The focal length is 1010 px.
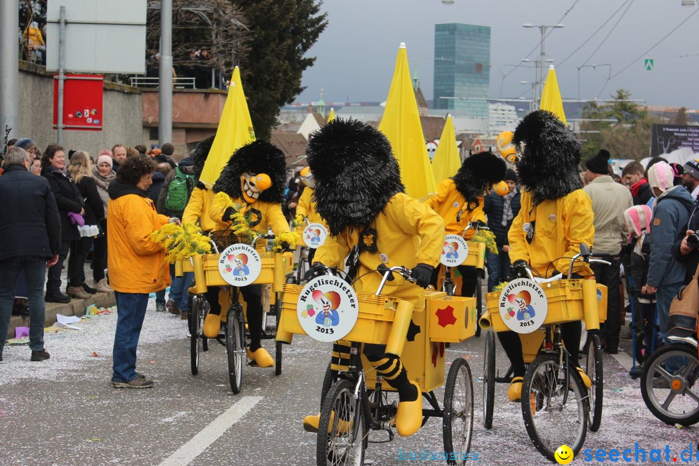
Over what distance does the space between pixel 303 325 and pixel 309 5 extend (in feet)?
137

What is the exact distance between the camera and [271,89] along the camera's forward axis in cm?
4112

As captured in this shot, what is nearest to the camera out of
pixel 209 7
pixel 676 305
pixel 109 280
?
pixel 676 305

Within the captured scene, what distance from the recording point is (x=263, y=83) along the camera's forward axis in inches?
1587

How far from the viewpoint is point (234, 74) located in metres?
11.0

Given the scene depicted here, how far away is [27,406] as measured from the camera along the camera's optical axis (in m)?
7.88

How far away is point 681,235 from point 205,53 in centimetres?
2758

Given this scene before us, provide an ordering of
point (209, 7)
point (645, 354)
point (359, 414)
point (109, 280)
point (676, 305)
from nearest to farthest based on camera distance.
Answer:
point (359, 414) < point (676, 305) < point (109, 280) < point (645, 354) < point (209, 7)

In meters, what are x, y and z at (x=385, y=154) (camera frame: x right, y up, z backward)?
(0.22, 0.48, -6.22)

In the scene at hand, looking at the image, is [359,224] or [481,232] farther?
[481,232]

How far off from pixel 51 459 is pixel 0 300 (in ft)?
11.6

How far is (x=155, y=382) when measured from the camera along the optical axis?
8.93 m

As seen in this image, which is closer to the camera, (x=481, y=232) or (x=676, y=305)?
(x=676, y=305)

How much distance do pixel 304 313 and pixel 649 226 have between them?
4.94 metres

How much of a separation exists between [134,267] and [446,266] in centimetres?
426

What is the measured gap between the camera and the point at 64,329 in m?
11.7

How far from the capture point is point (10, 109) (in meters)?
13.6

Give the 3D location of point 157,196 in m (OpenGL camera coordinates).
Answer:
(-2.71, 0.52, -14.23)

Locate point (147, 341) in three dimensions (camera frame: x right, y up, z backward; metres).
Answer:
(-2.22, -1.20, -11.09)

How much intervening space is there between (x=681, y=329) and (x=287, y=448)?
9.05ft

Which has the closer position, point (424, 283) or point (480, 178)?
point (424, 283)

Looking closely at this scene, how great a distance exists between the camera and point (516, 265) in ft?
22.6

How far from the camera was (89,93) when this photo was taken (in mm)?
16948
